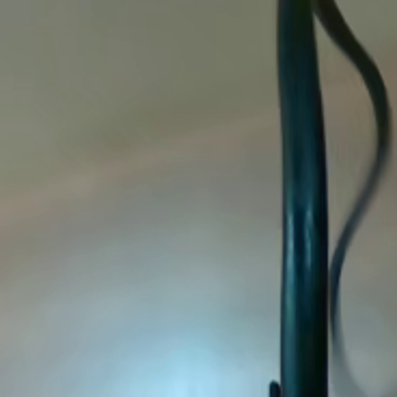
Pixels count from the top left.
Is pixel (24, 165) nearer to the camera than pixel (234, 259), or the other way round? Looks like pixel (234, 259).
Is pixel (374, 322) nearer to the camera than the bright whitish sheen seen at (162, 391), or the other way round? Looks like pixel (374, 322).
Is pixel (9, 324) nearer to the camera than pixel (206, 266), or the other way round? Looks like pixel (206, 266).
Work out how far pixel (206, 266) is from the bright whitish sheen seen at (162, 391). No need to be exact. 0.11 metres or so.
From the viewpoint of this shot, is pixel (143, 66) under 0.91 metres away? Yes.
How far does pixel (212, 201) lie from the point of view of this shot? No need to be exact. Estimated at 0.61 metres.
Now find how far pixel (143, 66) is from pixel (24, 165). No need to be exact. roughly 0.23 metres
